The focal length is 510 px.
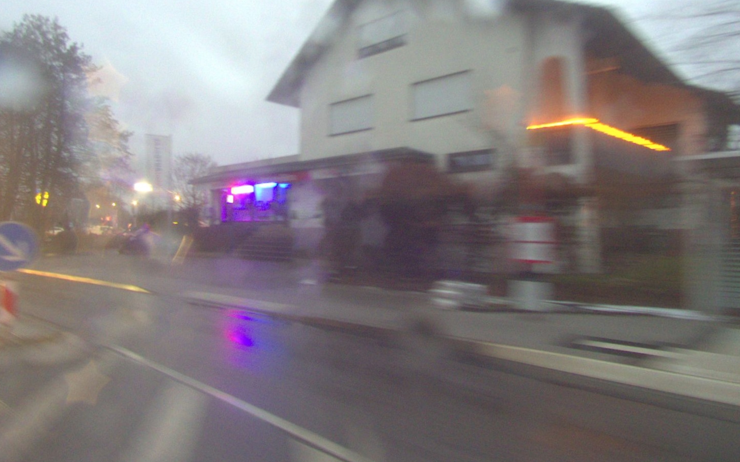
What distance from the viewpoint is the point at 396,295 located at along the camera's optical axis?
37.7ft

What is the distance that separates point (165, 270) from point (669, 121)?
20391 millimetres

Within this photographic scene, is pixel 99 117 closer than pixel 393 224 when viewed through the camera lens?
No

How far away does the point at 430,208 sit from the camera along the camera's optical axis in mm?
12500

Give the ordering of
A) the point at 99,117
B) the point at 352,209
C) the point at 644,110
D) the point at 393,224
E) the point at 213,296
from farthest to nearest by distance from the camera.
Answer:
1. the point at 99,117
2. the point at 644,110
3. the point at 393,224
4. the point at 352,209
5. the point at 213,296

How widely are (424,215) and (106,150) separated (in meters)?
36.2

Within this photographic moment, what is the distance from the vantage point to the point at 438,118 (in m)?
17.6

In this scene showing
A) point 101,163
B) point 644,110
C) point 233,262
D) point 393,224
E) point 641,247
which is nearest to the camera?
point 641,247

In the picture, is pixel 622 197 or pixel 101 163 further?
pixel 101 163

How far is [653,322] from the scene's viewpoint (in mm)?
8397

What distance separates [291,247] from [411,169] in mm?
7783

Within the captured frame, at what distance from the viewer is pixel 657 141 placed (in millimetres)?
21286

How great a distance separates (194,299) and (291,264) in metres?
7.01

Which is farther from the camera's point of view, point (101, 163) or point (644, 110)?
point (101, 163)

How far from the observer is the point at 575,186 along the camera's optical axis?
1134 cm

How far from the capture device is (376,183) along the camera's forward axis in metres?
13.4

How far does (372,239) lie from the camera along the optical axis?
51.8ft

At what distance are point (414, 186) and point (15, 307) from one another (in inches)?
364

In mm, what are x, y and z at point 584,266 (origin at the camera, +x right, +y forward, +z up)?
(4610, 11333, -749)

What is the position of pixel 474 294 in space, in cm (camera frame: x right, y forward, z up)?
(198, 985, -117)

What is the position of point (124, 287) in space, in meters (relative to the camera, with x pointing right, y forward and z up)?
(-6.82, 13.72, -1.54)

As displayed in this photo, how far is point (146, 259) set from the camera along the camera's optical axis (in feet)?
79.0

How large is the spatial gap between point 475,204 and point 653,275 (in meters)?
4.26
